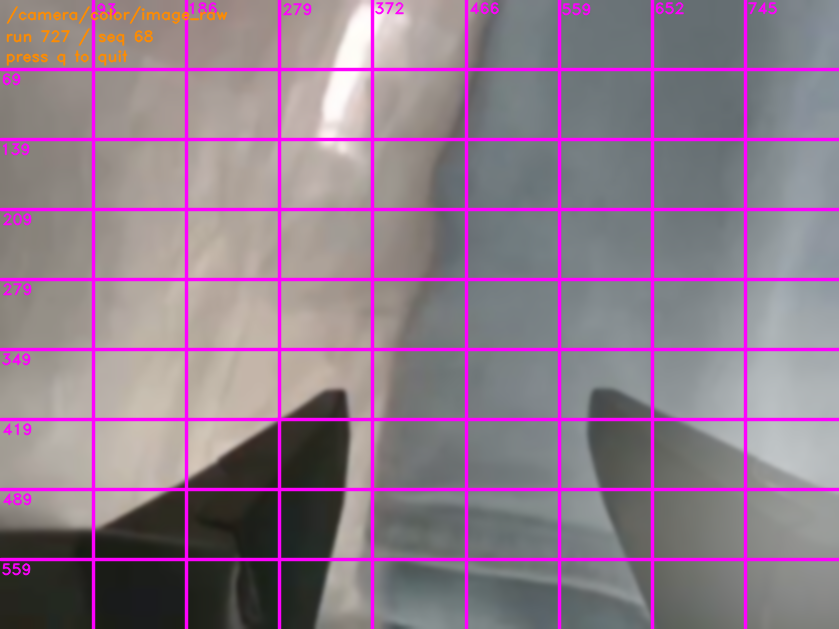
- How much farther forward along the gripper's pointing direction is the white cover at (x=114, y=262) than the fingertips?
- Around 0.062 m forward.
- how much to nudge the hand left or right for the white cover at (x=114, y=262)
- 0.098 m left to line up with the white cover at (x=114, y=262).
